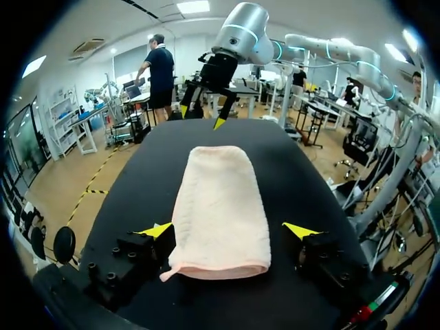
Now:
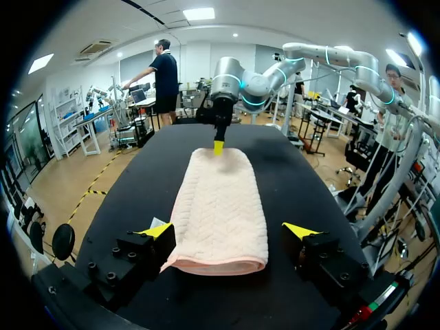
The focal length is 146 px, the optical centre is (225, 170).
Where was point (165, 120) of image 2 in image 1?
[160, 115]
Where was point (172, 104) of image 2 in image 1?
[167, 98]
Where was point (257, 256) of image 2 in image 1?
[260, 260]
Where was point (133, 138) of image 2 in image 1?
[129, 134]
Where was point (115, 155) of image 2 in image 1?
[112, 152]
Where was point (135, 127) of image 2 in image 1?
[130, 123]
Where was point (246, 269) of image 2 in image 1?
[249, 272]
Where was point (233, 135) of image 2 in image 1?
[231, 130]
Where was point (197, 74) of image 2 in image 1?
[193, 67]
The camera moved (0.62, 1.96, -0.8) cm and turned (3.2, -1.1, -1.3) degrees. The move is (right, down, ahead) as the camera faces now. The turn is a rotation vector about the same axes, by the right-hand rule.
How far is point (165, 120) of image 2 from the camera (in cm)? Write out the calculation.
Same point in image 1: (160, 115)
Lens distortion: too large to triangulate
Depth ≈ 170.8 cm
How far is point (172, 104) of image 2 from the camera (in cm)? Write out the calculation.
Same point in image 1: (167, 98)
Lens distortion: too large to triangulate
Depth ≈ 165.6 cm
